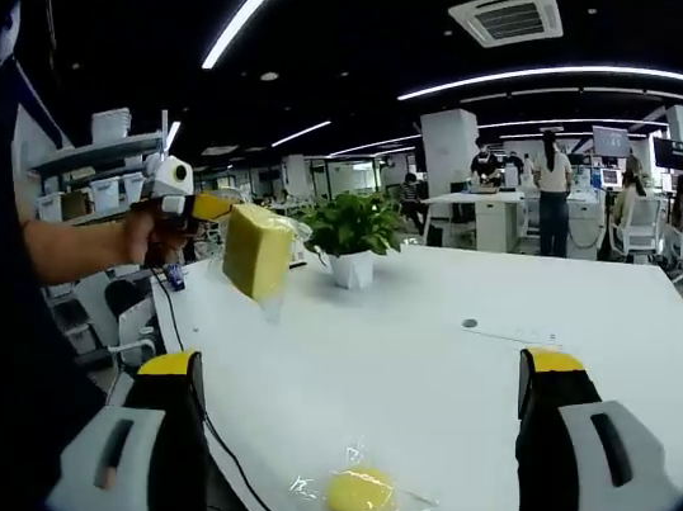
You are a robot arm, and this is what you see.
**Need depth of the spot at (377, 289) from the camera.**
About 88.3 centimetres.

**How far is the spot at (314, 304) from me, looking through this camera?**
About 83.8 centimetres.

**What's the additional depth of the spot at (149, 335) compared with the spot at (411, 424)?**
About 63.6 centimetres.

**What's the as-the-crow-flies distance from the spot at (377, 289) to the spot at (314, 304)?**
About 21.6 centimetres.

**What depth does the camera see the spot at (491, 77) at?**
About 276.6 centimetres.

**Give me the range from the camera to the spot at (372, 353).**
About 55.5 centimetres.

